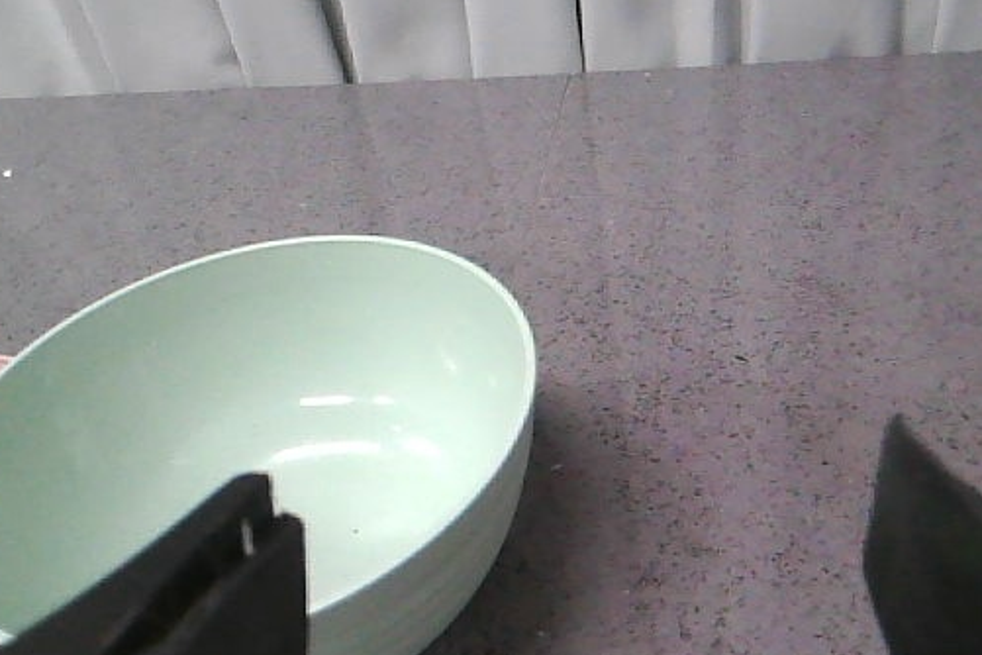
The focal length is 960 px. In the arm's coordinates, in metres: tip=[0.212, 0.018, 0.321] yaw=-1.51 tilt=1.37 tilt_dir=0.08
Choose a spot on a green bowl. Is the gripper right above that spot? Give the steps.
Green bowl: pixel (236, 432)
Where the gripper would land: below the image
Offset right in the image ≈ -0.166 m
Offset up in the image ≈ 0.231 m
Image right, in the arm's axes = (cos(yaw), sin(yaw)) = (cos(-1.51), sin(-1.51)) = (0.061, -0.998)
Image up, in the arm's axes = (-sin(yaw), cos(yaw)) = (0.998, 0.061)
Move = offset right * image right + offset up * image up = -0.166 * (0.061, -0.998) + 0.231 * (0.998, 0.061) = (0.220, 0.180) m
New position = tip + move = (0.212, 0.018) + (0.220, 0.180) = (0.432, 0.198) m
Distance to move = sqrt(0.220^2 + 0.180^2) = 0.284 m
Lined up (within 0.02 m)? 0.284 >= 0.02, so no
